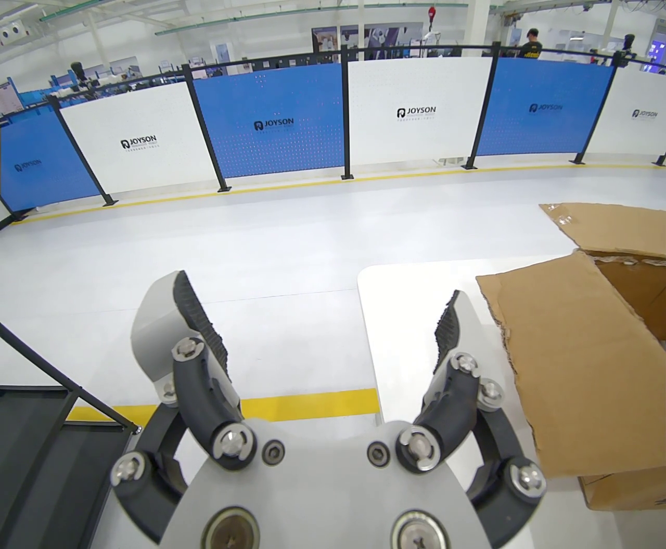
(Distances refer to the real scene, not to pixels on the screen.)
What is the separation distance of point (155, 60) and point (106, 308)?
7.993 metres

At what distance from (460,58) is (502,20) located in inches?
376.88

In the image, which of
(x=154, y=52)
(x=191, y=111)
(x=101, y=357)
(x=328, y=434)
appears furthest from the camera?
(x=154, y=52)

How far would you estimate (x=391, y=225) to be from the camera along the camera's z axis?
1.915 meters

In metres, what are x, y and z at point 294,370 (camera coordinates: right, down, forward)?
(-0.116, 0.402, 1.085)

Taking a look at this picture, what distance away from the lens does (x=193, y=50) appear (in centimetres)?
632.1

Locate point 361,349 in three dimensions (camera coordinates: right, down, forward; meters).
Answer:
(0.185, 0.327, 1.141)

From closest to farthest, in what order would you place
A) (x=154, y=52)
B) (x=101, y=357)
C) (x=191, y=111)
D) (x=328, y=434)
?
(x=328, y=434) → (x=101, y=357) → (x=191, y=111) → (x=154, y=52)

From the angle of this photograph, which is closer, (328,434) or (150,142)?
(328,434)

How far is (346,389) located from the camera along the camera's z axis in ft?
3.332

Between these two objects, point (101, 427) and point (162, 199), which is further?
point (162, 199)

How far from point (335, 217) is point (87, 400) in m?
1.814

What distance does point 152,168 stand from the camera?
8.263 feet

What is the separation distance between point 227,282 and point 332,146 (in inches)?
71.48

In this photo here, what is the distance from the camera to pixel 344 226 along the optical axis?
193.6 centimetres

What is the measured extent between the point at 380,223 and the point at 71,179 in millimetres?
3280

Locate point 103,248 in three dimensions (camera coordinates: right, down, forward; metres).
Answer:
(-1.766, -0.245, 1.946)

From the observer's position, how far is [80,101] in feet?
6.992

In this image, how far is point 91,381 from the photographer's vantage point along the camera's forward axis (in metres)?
1.094

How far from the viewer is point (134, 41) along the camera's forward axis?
567.7cm

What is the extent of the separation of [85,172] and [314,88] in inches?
99.56

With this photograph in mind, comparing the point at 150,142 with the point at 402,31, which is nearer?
the point at 150,142

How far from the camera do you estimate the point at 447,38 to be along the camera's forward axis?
614.6 cm
